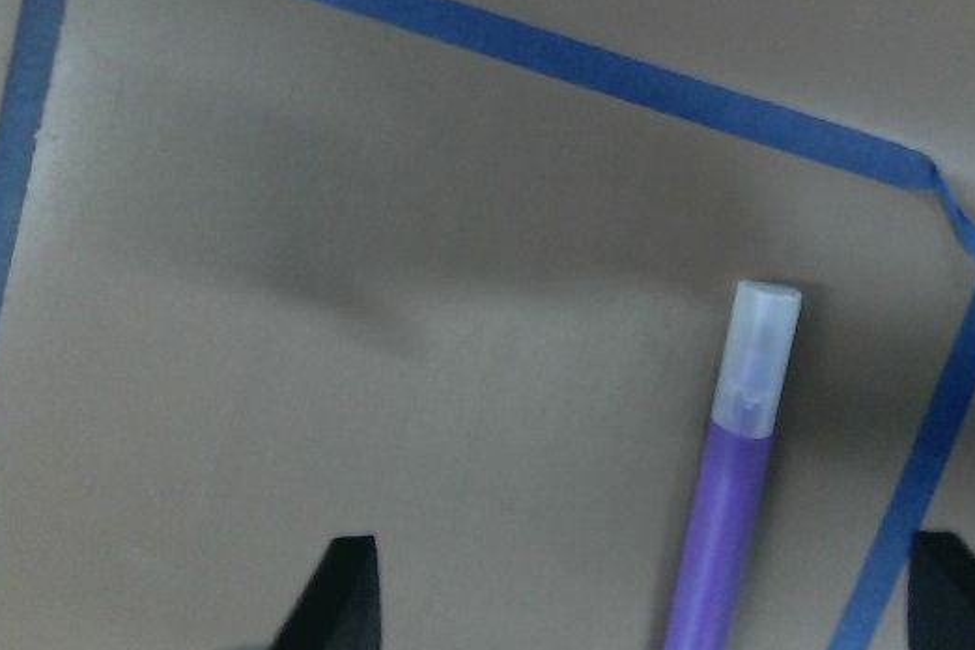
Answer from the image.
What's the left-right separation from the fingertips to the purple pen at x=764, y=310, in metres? To line the gripper up with the purple pen at x=764, y=310, it needs to move 0.03 metres right.
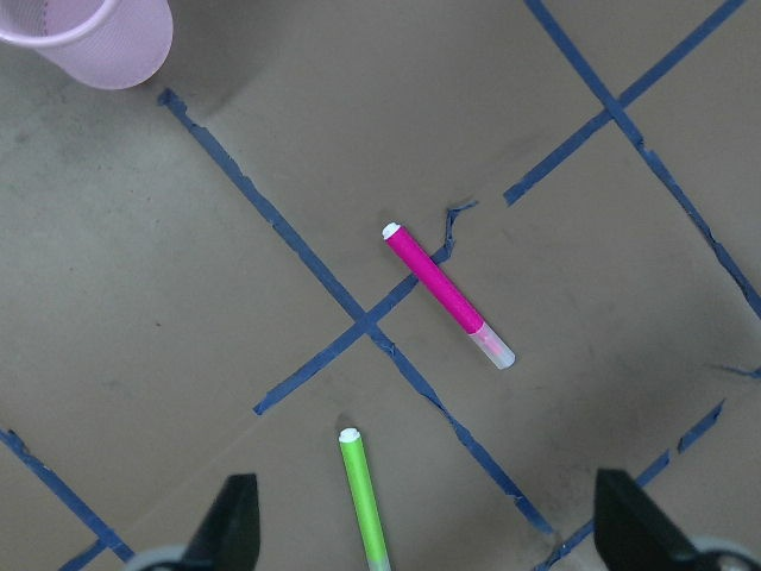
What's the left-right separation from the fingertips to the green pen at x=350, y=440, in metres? To line the gripper up with the green pen at x=350, y=440, it needs to move 0.04 metres left.
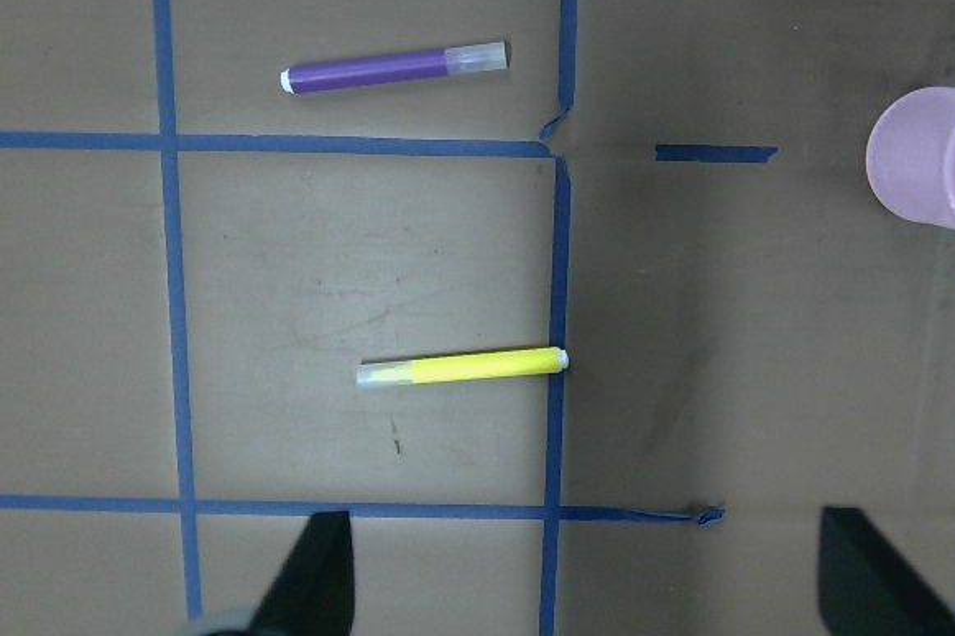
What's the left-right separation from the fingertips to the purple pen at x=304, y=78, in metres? To line the gripper up with the purple pen at x=304, y=78, it needs to move 0.14 metres left.
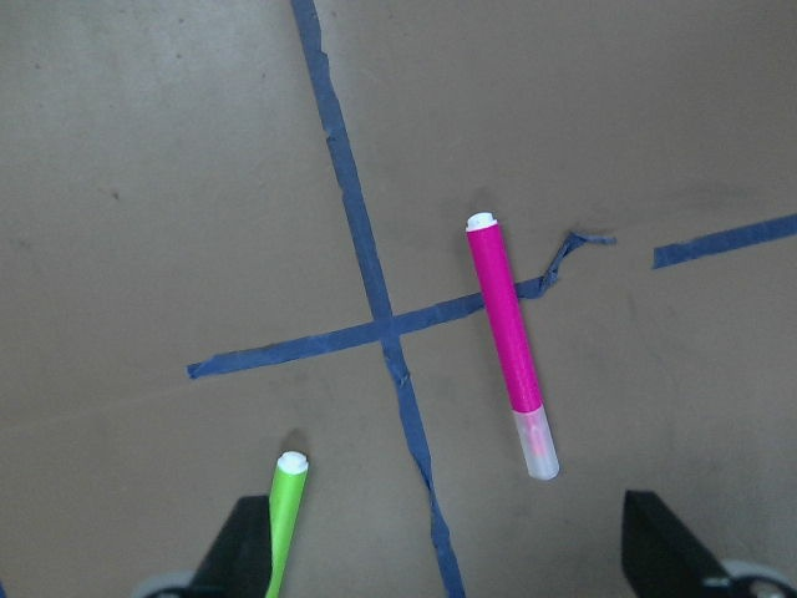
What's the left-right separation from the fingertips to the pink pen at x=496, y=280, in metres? To line the gripper up with the pink pen at x=496, y=280, it needs to move 0.03 metres right.
